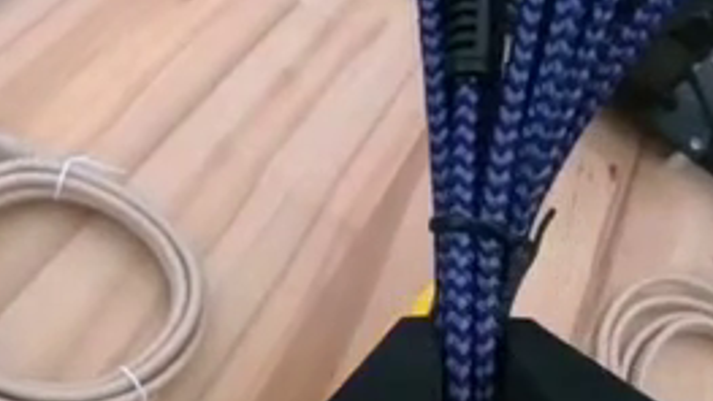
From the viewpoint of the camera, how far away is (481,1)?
0.345ft

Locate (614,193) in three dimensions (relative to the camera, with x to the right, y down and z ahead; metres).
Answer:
(0.176, -0.005, 0.590)

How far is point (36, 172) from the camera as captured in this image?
0.430 meters

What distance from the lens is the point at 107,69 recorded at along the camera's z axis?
49.3 centimetres

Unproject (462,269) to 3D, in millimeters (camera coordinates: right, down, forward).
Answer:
(12, 8, 99)

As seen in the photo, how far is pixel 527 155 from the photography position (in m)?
0.101

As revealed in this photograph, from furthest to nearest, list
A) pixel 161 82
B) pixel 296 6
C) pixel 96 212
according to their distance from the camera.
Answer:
pixel 296 6 > pixel 161 82 > pixel 96 212

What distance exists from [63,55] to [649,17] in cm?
43.0

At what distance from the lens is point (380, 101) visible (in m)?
0.555

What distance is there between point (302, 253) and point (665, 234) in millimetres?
264

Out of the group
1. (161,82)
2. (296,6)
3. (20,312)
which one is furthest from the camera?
(296,6)

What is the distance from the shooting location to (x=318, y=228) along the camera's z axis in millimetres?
486

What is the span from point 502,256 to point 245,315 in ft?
1.156

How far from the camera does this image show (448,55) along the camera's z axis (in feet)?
0.346

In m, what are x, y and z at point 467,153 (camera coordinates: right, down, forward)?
(0.013, -0.006, 0.102)

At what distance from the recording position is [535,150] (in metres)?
0.101

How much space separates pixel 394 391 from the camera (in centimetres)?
8.3

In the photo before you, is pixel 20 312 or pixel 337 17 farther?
pixel 337 17

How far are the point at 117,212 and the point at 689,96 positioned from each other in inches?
16.58

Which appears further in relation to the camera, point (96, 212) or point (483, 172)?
point (96, 212)

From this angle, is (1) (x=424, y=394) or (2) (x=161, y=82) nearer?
(1) (x=424, y=394)

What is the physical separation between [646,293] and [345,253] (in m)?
0.201

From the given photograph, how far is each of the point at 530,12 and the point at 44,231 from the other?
367 millimetres
